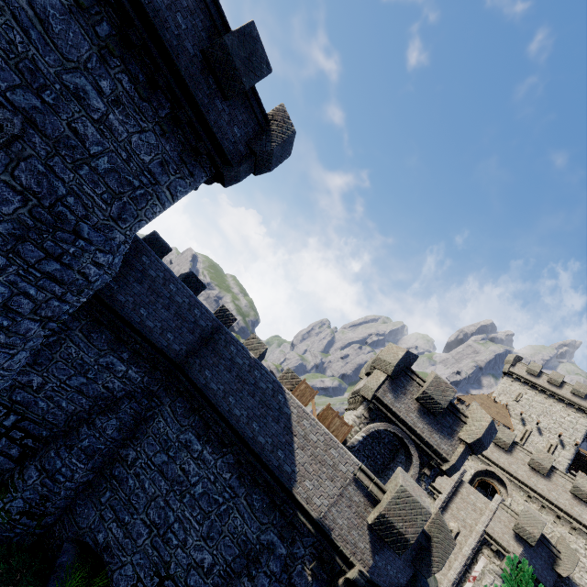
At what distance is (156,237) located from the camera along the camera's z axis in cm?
1570

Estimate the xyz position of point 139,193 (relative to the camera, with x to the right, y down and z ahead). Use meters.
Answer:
(-4.86, -3.18, 9.29)

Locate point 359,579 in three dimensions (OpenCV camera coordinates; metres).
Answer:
(2.25, 9.80, 10.07)

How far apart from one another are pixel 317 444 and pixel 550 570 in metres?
24.1

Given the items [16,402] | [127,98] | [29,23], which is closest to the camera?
[29,23]

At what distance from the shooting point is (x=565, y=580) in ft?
72.6

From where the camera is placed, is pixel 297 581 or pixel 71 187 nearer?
pixel 71 187

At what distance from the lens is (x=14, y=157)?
7.34 meters

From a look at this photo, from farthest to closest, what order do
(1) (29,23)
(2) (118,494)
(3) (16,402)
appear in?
1. (2) (118,494)
2. (3) (16,402)
3. (1) (29,23)

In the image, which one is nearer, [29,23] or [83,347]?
[29,23]

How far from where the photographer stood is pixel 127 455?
40.3 ft

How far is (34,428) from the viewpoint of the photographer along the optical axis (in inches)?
445

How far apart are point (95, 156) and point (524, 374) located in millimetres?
53850

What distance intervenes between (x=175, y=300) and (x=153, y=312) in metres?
0.98

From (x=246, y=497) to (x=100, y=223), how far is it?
11.3 meters

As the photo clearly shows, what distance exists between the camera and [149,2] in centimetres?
749

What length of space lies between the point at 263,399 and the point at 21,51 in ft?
41.6

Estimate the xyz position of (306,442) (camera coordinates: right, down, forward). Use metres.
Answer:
(0.54, 6.02, 11.85)

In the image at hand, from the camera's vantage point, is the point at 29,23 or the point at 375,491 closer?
the point at 29,23

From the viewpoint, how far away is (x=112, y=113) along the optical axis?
8188 millimetres

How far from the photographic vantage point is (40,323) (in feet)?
28.3

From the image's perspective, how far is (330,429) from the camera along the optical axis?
15508mm

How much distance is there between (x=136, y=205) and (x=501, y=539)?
31.8m
